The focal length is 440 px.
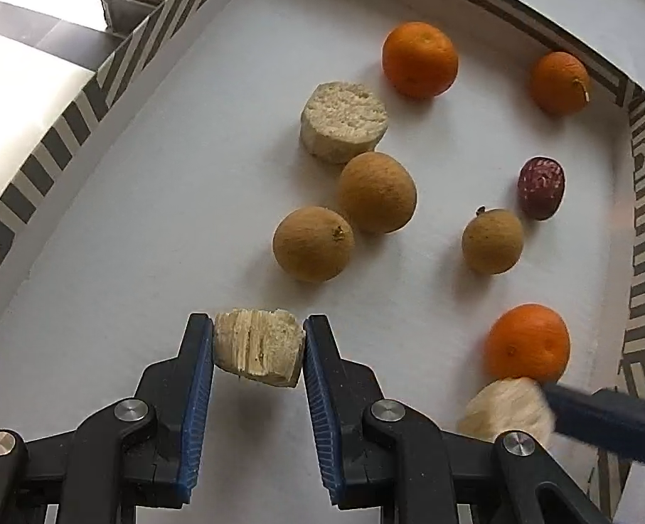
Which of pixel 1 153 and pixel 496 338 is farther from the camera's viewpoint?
pixel 1 153

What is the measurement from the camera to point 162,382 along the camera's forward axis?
0.294ft

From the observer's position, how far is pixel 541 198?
16.5 cm

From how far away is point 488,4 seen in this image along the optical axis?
0.603 feet

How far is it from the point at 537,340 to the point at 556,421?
0.093 feet

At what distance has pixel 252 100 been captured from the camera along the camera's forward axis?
167 millimetres

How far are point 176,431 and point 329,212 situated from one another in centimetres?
8.3

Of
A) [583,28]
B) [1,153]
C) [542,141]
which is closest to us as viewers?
[542,141]

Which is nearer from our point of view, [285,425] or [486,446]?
[486,446]

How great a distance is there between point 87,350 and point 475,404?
125mm

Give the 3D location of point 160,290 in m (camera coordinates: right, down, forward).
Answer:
(-0.054, 0.010, 0.140)

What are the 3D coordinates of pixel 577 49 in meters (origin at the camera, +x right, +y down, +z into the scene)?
(0.138, -0.105, 0.182)

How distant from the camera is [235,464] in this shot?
0.424 ft

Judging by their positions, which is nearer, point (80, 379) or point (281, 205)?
point (80, 379)

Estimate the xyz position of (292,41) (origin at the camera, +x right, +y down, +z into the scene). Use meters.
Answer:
(-0.011, -0.099, 0.180)

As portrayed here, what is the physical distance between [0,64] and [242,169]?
4.493 feet

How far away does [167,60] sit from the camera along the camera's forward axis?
0.16 meters

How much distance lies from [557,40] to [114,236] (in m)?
0.23

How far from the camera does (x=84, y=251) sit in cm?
13.6

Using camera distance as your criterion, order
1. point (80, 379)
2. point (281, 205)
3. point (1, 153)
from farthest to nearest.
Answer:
point (1, 153)
point (281, 205)
point (80, 379)

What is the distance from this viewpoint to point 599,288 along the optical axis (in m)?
0.18

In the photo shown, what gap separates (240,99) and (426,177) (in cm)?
8.1

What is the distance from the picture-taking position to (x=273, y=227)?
0.15 meters
